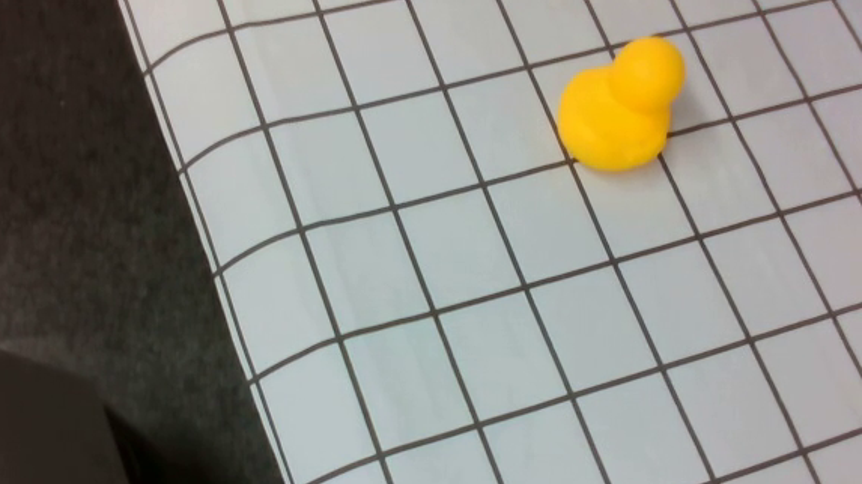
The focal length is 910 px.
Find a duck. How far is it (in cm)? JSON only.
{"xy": [628, 105], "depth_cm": 37.5}
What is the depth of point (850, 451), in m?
0.370
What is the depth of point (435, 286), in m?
0.370
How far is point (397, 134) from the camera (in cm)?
38.7
